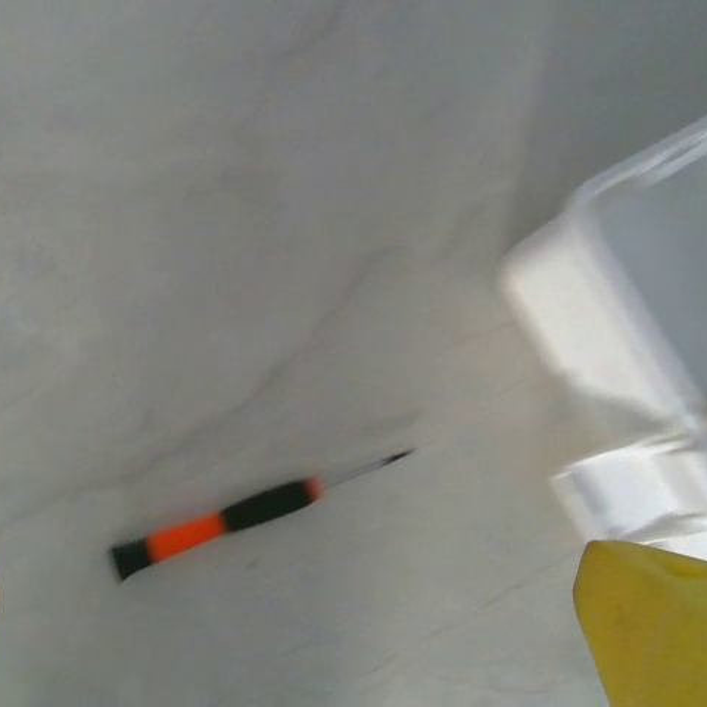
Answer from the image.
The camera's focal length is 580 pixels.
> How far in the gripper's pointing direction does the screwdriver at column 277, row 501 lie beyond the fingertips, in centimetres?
14.0 cm.
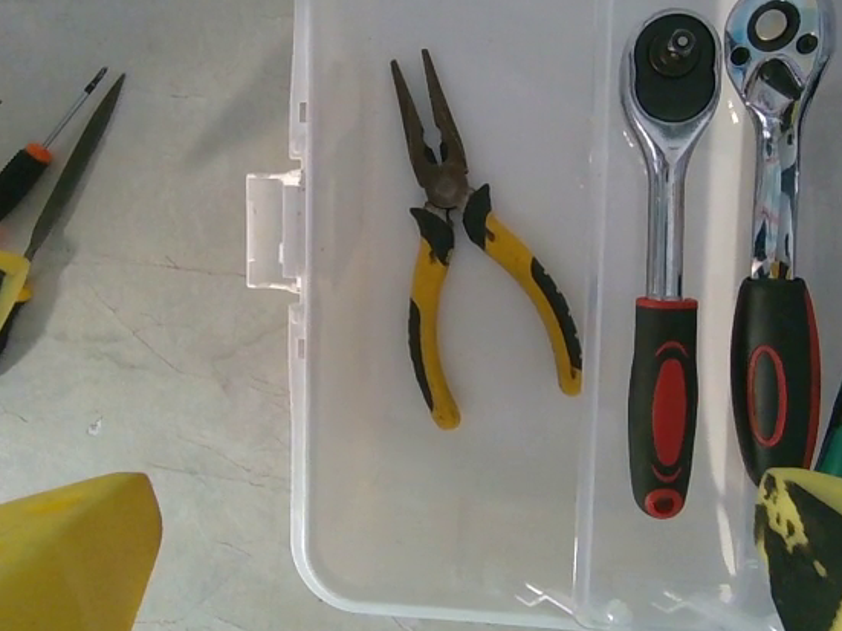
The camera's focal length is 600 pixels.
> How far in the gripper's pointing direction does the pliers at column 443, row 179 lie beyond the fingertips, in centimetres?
18.1 cm.
